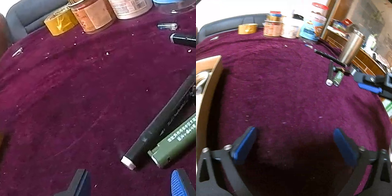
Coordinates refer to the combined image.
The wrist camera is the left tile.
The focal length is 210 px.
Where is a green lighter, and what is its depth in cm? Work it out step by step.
Pixel: (186, 135)
Opposite edges: (179, 125), (194, 142)
Apparent span = √((194 - 179)² + (142 - 125)²) = 23 px
Real span ≈ 2.0 cm
Depth = focal length · real span / apparent span = 210 · 2.0 / 23 = 18.3 cm
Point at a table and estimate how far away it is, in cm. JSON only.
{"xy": [84, 95], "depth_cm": 29.7}
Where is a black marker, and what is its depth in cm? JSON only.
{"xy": [168, 114], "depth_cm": 20.1}
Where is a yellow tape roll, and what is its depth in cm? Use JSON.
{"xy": [61, 23], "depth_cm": 50.3}
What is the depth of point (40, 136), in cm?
28.1
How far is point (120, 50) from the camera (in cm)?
33.5
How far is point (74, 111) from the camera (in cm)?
28.4
